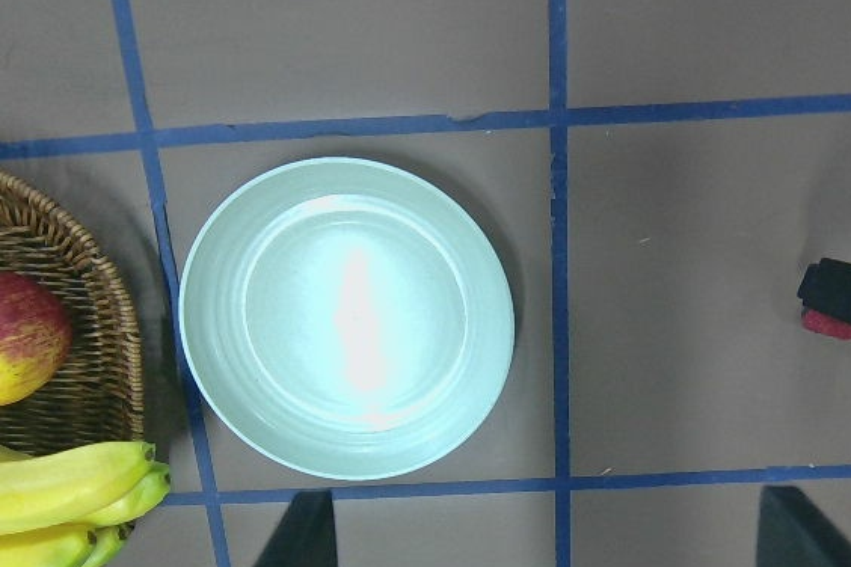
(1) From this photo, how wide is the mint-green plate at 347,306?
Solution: 19.4cm
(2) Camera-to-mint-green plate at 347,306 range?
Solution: 42.8cm
